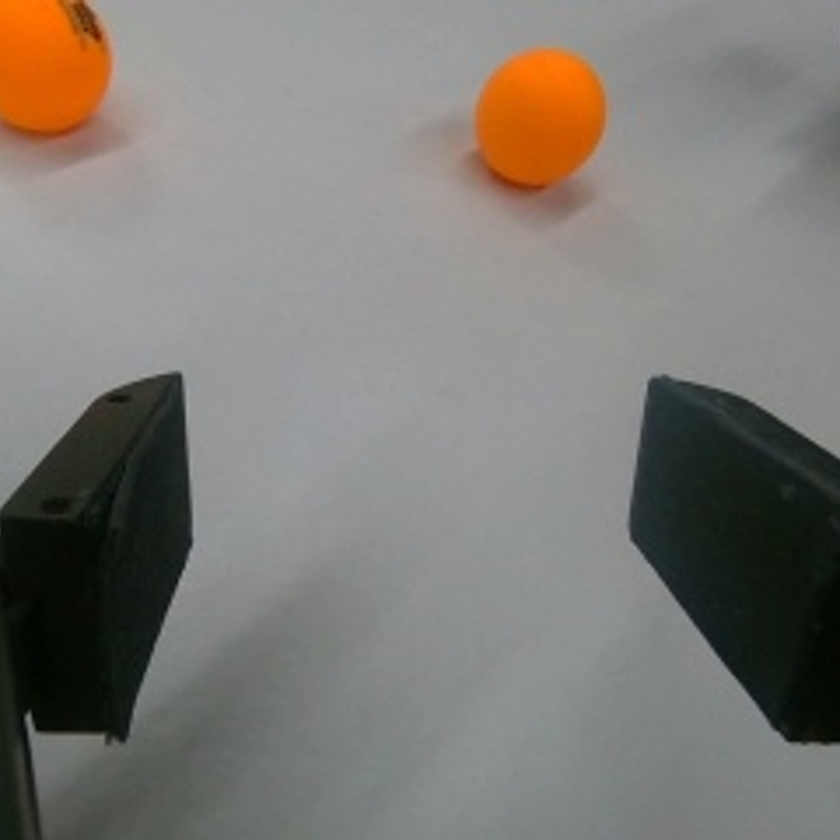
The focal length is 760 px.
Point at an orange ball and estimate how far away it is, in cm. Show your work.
Position in the image: (544, 106)
Opposite edges: (540, 50), (540, 183)
Apparent size = 183 − 50 = 133 px
Actual size ≈ 3.9 cm
Distance = focal length × actual size ÷ apparent size = 760 × 3.9 ÷ 133 = 22.3 cm
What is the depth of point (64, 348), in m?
0.178
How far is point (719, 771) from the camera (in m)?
0.144
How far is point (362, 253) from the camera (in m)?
0.217
